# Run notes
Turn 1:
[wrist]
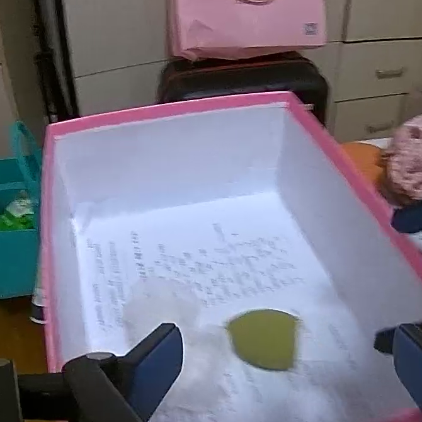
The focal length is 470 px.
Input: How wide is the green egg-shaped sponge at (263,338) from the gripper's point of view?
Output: 1.9 inches
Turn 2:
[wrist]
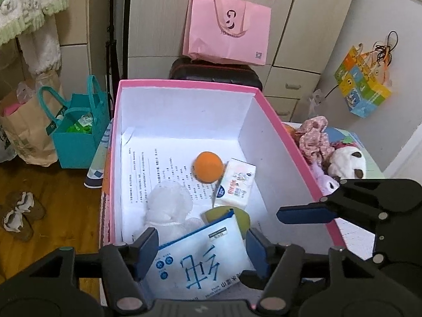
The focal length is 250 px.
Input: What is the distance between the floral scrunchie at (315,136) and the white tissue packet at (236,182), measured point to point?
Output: 7.5 inches
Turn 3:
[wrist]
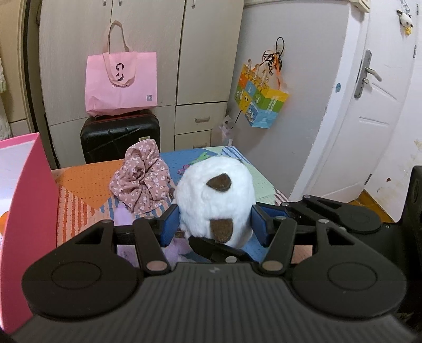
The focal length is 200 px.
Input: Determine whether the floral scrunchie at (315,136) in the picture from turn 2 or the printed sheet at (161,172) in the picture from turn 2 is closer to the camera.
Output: the printed sheet
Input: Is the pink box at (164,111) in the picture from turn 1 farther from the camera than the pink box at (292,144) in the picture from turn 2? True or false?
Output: true
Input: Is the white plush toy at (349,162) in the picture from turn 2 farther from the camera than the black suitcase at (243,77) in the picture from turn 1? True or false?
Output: false
